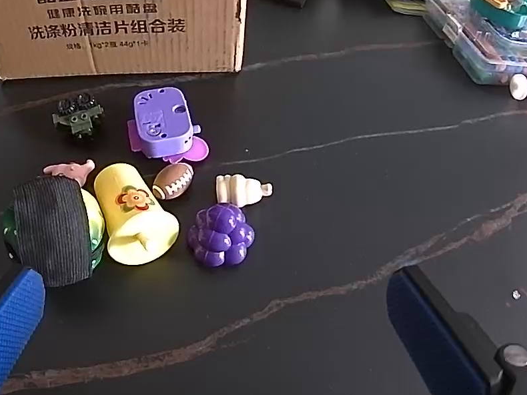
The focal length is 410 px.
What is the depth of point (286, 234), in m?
0.26
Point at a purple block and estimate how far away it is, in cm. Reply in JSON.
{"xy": [161, 121], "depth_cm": 28.9}
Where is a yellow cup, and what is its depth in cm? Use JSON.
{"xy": [137, 220], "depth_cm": 21.8}
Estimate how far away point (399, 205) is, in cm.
27.1
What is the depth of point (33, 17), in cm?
30.9
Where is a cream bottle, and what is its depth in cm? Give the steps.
Pixel: (241, 189)
Edges: (215, 191), (271, 191)
Apparent span = 271 - 215 = 56 px
Physical span ≈ 3.7 cm
Distance from the camera = focal length · physical span / apparent span = 410 · 3.7 / 56 = 27.1 cm
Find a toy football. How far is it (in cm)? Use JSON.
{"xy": [175, 179], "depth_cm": 26.5}
